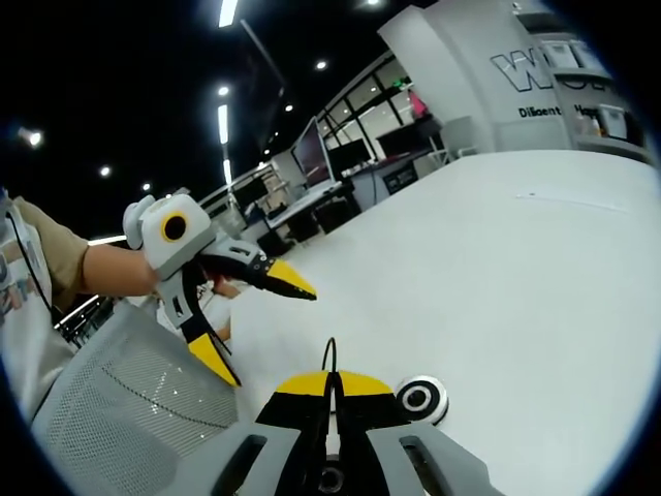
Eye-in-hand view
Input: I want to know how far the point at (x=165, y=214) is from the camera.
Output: It's 15 centimeters away.
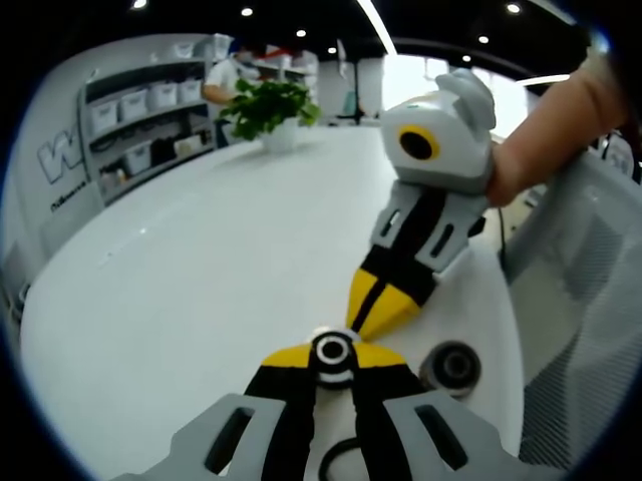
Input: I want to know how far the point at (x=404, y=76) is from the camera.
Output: It's 344 centimeters away.
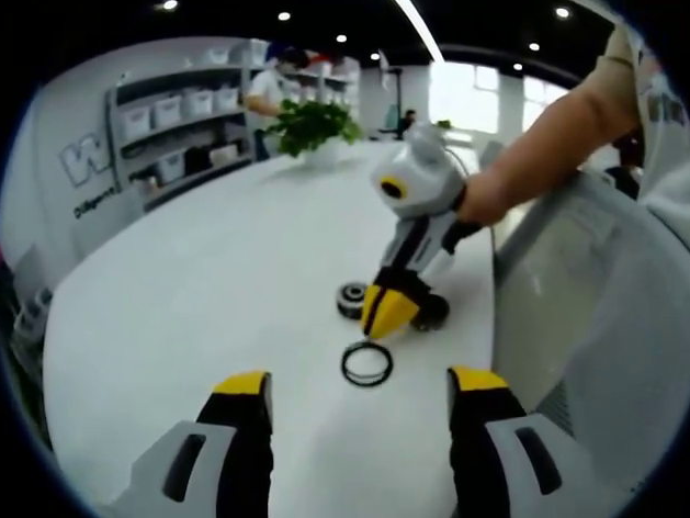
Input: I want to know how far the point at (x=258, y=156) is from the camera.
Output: It's 156 centimeters away.
